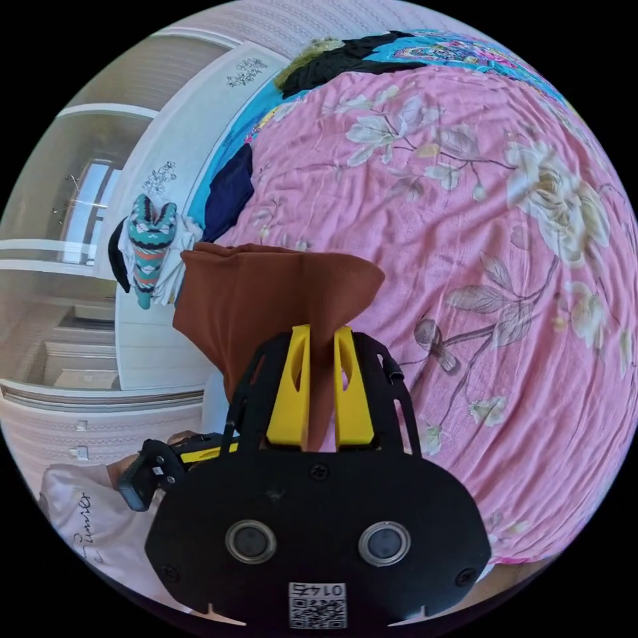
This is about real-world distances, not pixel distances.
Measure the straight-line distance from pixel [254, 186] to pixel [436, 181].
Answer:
38.9 centimeters
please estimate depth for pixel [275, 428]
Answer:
6.1 centimeters
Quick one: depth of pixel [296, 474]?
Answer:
4.3 centimeters
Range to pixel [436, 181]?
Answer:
14.1 centimeters
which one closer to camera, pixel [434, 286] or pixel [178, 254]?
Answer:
pixel [434, 286]
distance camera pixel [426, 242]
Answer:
15.1 centimeters
